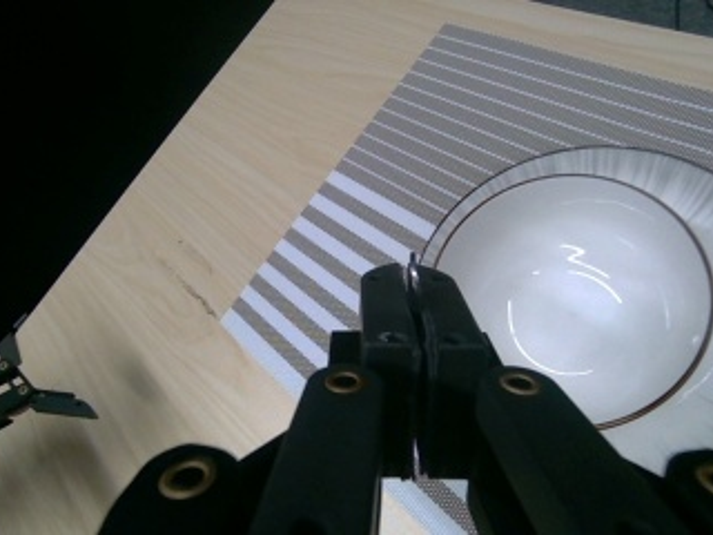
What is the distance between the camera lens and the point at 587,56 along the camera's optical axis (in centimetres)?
32.8

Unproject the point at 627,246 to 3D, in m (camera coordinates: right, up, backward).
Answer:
(0.125, 0.010, -0.224)

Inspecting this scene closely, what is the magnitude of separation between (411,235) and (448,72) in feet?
0.453

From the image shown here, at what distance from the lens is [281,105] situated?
0.443m

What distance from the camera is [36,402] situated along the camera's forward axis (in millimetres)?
325

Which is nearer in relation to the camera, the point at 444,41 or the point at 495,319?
the point at 495,319

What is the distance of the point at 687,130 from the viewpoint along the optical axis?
0.283 meters

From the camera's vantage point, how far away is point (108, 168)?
1.818ft

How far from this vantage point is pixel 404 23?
0.414 metres

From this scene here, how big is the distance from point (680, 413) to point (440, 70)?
0.283 m

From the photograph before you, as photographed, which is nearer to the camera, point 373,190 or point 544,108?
point 544,108

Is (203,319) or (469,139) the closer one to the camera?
(469,139)

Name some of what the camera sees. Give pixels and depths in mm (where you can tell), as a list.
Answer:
- bowl [596,290]: 248 mm
- thin handle [413,273]

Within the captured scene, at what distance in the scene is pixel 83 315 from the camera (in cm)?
45.6

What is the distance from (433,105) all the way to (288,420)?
0.252 meters

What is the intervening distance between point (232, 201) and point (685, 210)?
33.0cm

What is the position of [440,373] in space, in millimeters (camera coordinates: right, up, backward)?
(13, -17, -76)

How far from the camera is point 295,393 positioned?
0.330 metres
